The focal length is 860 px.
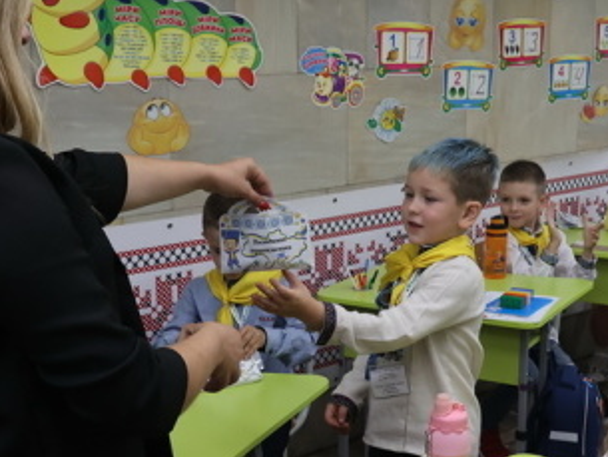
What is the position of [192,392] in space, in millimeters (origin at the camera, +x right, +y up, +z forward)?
(-154, -225, 1199)

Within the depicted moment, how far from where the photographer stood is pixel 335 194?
3.96m

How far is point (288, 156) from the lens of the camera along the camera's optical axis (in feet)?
12.3

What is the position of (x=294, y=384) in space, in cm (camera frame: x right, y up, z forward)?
(-3, -46, 260)

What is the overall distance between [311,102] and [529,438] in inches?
65.4

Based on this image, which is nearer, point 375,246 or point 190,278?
point 190,278

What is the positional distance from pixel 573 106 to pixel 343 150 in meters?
1.81

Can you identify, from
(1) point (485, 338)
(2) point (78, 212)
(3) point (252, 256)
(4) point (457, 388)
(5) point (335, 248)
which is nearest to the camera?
(2) point (78, 212)

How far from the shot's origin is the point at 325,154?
3.90 m

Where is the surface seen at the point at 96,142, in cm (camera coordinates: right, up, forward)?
(-76, 32, 316)

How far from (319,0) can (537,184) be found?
1302 mm

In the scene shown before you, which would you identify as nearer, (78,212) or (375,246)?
(78,212)

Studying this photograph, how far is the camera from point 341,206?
3.99 m

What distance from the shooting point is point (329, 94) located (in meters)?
3.85

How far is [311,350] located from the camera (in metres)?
3.13

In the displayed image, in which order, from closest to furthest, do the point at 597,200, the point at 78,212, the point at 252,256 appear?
the point at 78,212
the point at 252,256
the point at 597,200

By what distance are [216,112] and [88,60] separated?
59 centimetres

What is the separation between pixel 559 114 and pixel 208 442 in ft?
11.3

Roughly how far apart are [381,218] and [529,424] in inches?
47.6

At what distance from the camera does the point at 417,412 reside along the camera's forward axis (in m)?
2.54

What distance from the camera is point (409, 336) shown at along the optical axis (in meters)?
2.34

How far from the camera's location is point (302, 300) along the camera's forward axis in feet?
6.44

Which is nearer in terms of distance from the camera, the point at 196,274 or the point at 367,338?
the point at 367,338
